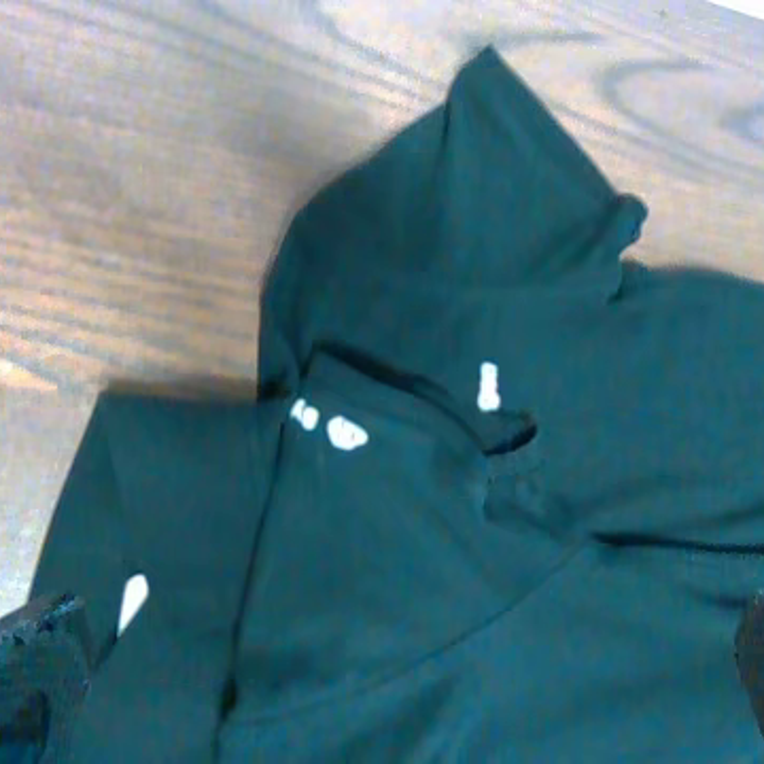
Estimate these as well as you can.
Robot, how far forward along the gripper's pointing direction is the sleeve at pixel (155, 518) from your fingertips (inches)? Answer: About 6.9 inches along the axis.
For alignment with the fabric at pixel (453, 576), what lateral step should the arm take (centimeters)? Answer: I'd say 1.7 centimeters to the right.
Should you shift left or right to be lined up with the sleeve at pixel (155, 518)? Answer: left
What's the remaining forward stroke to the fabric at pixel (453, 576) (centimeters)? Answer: I'd say 19.4 centimeters.
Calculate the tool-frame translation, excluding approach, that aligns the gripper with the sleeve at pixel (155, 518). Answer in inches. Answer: Shift 4.6 inches to the left and 4.6 inches down.
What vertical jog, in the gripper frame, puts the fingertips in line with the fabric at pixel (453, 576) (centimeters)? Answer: Shift 16.4 centimeters down.
